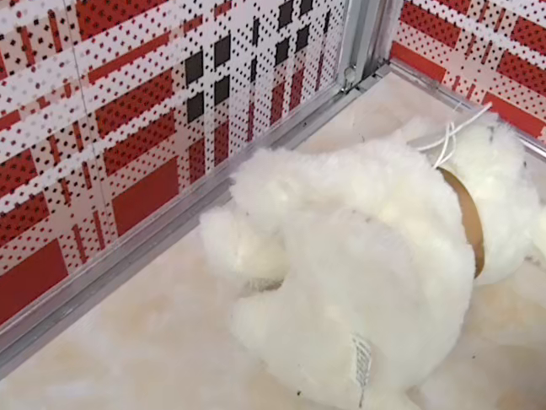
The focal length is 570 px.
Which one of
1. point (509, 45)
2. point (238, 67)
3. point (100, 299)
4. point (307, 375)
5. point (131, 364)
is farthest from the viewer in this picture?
point (509, 45)

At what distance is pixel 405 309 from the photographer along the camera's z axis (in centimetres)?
27.9

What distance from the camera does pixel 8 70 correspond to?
1.067ft

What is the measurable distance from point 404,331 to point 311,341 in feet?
0.159

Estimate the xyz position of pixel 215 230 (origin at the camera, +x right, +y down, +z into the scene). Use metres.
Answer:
(-0.034, 0.017, 0.357)

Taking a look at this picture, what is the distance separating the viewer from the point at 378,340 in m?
0.273

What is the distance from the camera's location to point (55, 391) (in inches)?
13.23

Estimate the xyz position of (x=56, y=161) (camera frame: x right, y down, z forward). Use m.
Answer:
(-0.137, -0.024, 0.382)

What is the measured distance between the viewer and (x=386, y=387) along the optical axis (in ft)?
0.933

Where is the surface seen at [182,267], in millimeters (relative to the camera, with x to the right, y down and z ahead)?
(-61, 43, 401)

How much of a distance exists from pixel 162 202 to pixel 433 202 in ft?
0.823

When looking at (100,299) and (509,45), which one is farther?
(509,45)

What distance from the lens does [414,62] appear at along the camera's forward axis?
62.1 cm

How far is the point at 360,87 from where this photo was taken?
594mm

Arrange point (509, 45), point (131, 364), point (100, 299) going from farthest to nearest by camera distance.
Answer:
point (509, 45) > point (100, 299) > point (131, 364)

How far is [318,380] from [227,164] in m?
0.288

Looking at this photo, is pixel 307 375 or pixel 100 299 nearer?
pixel 307 375

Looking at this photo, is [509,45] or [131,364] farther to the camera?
[509,45]

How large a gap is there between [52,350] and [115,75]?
0.168 m

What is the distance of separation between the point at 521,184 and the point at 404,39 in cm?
29.9

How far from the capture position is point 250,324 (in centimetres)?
34.4

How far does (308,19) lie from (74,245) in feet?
0.922

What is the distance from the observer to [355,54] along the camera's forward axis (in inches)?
23.89
